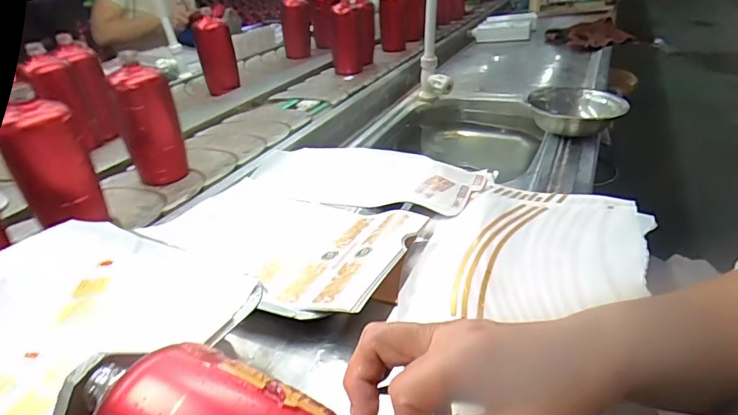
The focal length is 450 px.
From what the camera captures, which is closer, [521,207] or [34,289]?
[34,289]

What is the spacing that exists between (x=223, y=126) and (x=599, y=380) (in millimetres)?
869

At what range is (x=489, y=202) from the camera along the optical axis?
59.3 cm

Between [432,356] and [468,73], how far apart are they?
3.862 feet

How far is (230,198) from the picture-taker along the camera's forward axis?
2.105ft

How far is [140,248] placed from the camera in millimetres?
483

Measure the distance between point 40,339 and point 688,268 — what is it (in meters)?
1.102

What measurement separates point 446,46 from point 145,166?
1.007m

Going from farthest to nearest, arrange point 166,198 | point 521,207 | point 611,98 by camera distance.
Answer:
point 611,98
point 166,198
point 521,207

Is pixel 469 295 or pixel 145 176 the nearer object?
pixel 469 295

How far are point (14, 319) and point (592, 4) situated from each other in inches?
82.45

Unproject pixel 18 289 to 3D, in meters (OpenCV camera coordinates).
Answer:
(-0.335, 0.078, 0.432)

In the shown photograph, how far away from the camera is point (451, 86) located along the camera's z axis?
0.997 metres

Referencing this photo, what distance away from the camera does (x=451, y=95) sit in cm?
102.3

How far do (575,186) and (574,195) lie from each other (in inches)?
1.82

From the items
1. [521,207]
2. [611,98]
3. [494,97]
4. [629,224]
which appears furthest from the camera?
[494,97]

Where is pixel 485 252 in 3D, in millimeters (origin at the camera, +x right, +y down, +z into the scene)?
(125, 48, 484)

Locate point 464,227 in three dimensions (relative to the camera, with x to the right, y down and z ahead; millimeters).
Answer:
(118, 25, 559)

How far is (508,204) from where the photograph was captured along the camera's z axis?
58.6 centimetres

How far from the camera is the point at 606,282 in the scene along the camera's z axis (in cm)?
44.2

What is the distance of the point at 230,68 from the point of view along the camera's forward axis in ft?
3.680

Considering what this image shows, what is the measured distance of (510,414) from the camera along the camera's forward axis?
19.7 cm

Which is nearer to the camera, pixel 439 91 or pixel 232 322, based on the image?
pixel 232 322
